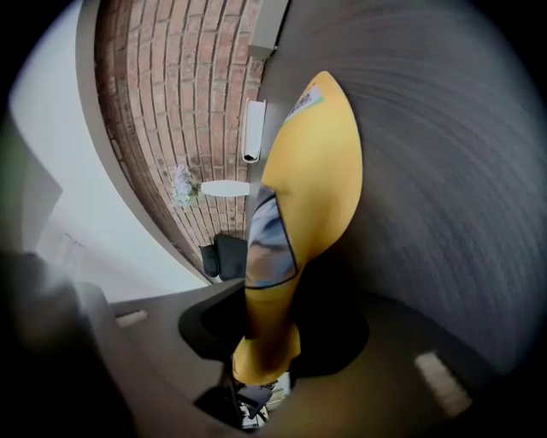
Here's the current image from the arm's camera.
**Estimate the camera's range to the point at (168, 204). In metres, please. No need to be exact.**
Somewhere near 0.69 metres.

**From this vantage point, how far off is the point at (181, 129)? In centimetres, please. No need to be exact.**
Approximately 40 centimetres.

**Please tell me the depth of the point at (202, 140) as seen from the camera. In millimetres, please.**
465 millimetres from the camera.

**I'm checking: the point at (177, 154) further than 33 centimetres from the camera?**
yes

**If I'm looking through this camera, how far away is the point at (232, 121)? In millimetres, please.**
Close to 434 millimetres.

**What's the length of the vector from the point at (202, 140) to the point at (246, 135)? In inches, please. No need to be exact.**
Estimated: 13 inches.

